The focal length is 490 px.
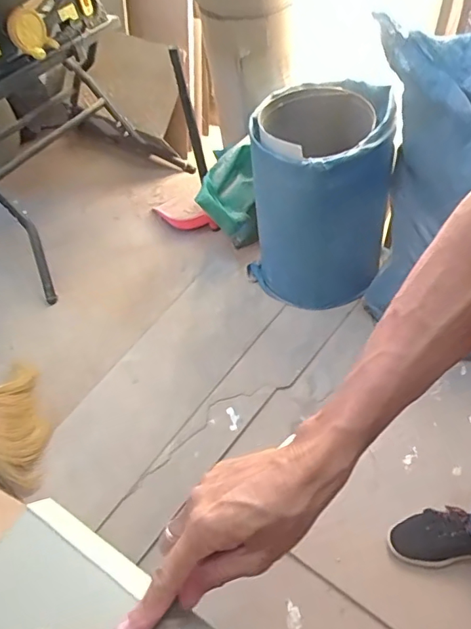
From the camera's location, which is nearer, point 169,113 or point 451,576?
point 451,576

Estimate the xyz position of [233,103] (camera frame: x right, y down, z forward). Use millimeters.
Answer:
(-5, -664, 1527)

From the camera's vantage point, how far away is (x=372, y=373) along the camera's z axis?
332 millimetres

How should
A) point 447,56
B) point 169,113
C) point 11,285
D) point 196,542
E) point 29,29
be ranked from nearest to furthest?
1. point 196,542
2. point 447,56
3. point 29,29
4. point 11,285
5. point 169,113

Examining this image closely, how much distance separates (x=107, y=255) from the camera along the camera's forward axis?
1.685 m

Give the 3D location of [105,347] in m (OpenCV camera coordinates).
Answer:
(-0.413, 0.103, 1.541)

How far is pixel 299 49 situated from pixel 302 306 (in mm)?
807

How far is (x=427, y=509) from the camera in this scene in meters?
1.084

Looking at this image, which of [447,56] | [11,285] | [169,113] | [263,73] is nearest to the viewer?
[447,56]

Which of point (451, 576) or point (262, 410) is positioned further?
point (262, 410)

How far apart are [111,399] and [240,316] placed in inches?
17.60

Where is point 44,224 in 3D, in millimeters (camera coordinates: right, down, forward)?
(-652, -309, 1661)

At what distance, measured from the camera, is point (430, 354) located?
326mm

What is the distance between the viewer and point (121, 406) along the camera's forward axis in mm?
1344

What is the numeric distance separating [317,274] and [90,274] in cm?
77.2

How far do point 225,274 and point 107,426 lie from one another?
23.39 inches

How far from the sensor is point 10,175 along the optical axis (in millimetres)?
1556

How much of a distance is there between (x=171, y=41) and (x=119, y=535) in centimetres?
164.7

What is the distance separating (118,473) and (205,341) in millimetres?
440

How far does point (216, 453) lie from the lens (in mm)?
1243

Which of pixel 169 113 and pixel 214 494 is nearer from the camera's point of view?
pixel 214 494

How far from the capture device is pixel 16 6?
1.159 meters

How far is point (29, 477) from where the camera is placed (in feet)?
4.020
